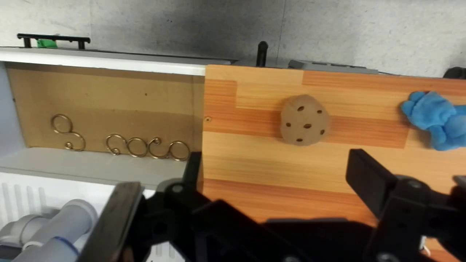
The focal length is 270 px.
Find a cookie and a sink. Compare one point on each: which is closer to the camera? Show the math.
Cookie: pixel (304, 120), depth ≈ 28.5 cm
Sink: pixel (105, 91), depth ≈ 41.3 cm
Comparison: 28.5 < 41.3
Closer to the camera: cookie
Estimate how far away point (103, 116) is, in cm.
43.1
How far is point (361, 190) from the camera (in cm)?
14.0
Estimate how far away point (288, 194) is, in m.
0.33
